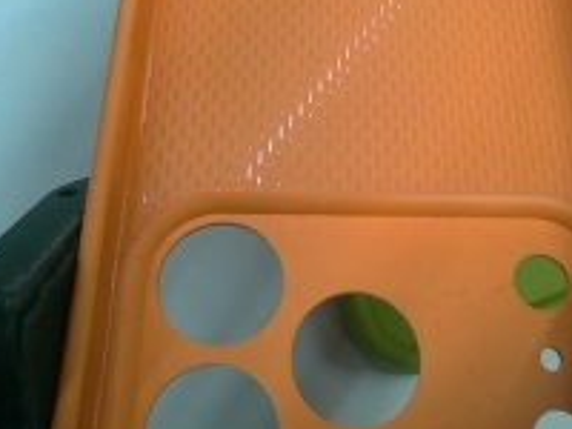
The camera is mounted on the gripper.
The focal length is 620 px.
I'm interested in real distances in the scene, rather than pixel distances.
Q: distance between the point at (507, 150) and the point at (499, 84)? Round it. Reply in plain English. Measured in 3D, the distance from the point at (507, 150) to the point at (499, 84) is 0.01 m.
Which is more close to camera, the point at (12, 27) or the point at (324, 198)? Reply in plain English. The nearer to the camera, of the point at (12, 27) and the point at (324, 198), is the point at (324, 198).
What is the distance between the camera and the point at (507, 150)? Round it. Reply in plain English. In this image, the depth of the point at (507, 150) is roughly 0.08 m.
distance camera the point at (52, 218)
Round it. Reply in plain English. The point at (52, 218) is at a depth of 0.08 m.
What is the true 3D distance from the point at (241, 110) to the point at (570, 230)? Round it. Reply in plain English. Measured point to point, the point at (241, 110) and the point at (570, 230) are 0.05 m apart.
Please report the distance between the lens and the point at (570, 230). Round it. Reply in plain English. The z-distance from the camera to the point at (570, 230) is 0.08 m.
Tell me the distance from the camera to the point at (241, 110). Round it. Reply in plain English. Seen from the camera, the point at (241, 110) lies at a depth of 0.09 m.
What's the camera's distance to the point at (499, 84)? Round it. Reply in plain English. The point at (499, 84) is at a depth of 0.09 m.
